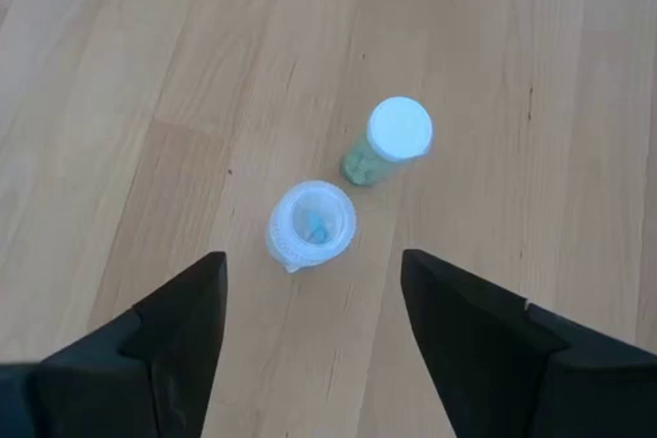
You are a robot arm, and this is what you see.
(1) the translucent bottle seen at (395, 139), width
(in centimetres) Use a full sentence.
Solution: Measured across, the translucent bottle seen at (395, 139) comes to 2.3 centimetres.
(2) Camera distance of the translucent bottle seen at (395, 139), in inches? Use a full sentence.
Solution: Along the camera's viewing axis, the translucent bottle seen at (395, 139) is 6.7 inches out.
